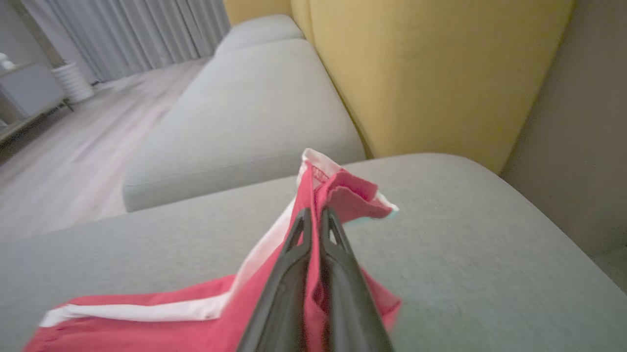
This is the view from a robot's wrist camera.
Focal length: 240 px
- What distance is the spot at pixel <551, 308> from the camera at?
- 19.7 centimetres
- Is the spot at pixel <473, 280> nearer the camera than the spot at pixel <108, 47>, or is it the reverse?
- the spot at pixel <473, 280>
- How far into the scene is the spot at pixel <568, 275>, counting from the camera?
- 21.9 centimetres
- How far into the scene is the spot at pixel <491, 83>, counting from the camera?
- 40.5 centimetres
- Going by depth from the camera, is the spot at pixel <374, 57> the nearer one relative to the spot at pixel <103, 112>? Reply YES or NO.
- YES
